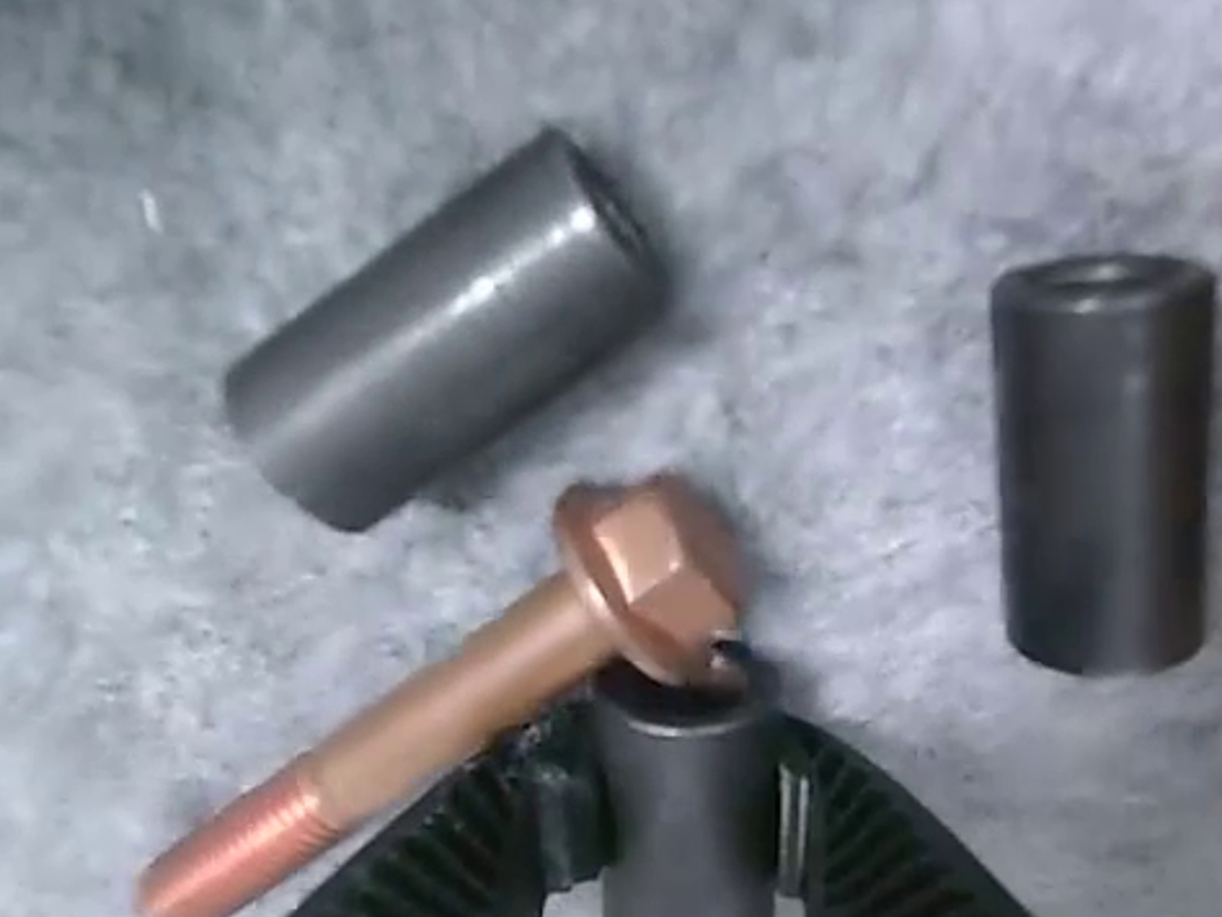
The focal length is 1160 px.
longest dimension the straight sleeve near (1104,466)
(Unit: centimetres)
Around 3.6cm
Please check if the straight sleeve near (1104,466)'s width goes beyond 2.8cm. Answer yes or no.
No
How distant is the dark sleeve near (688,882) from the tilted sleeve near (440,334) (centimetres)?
Around 5.3cm
